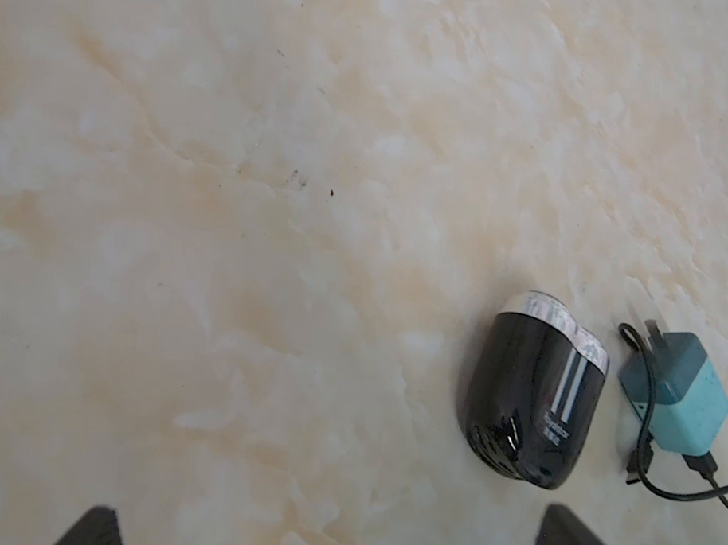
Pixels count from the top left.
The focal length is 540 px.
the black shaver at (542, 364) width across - 0.052 m
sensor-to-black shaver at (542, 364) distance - 0.218 m
